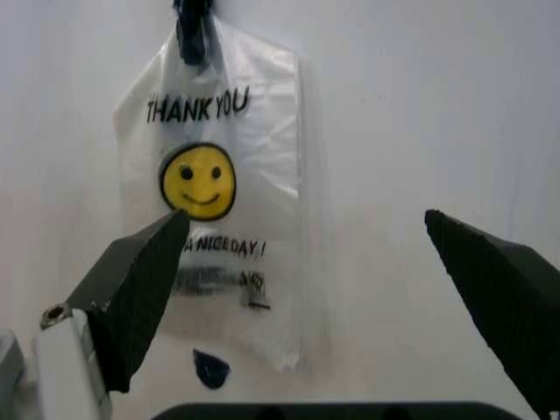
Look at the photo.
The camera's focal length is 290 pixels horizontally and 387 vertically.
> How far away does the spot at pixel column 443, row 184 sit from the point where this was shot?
33.7 centimetres.
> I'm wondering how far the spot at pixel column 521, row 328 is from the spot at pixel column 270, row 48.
34.7 centimetres.
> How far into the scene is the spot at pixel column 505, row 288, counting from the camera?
8.0 centimetres.
